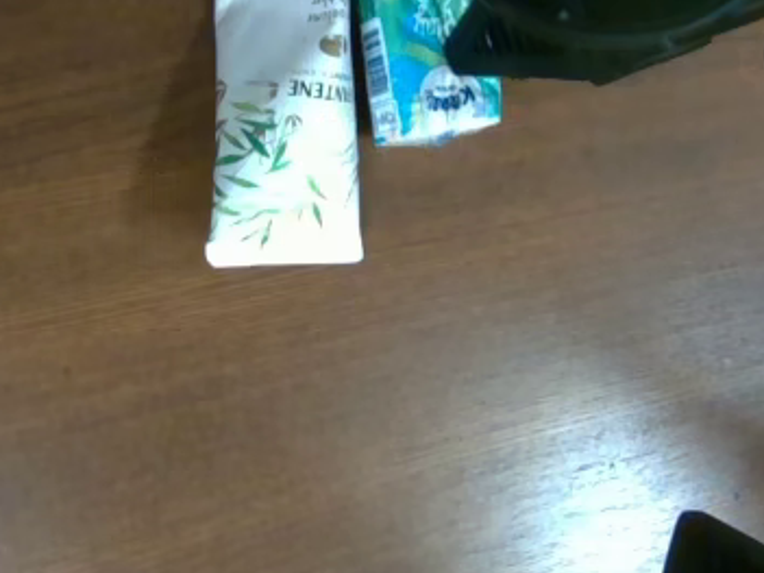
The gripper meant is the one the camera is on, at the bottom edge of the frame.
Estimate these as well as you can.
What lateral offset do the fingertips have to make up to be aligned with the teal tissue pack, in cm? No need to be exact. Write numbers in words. Right five centimetres
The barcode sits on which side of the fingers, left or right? Right
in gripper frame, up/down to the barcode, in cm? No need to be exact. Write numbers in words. Up four centimetres
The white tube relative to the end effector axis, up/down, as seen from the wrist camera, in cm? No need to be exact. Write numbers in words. Up two centimetres
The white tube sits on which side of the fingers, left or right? Left
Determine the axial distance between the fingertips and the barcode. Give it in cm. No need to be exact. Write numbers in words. Twenty-three centimetres
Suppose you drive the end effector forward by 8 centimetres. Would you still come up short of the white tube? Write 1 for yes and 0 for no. 1
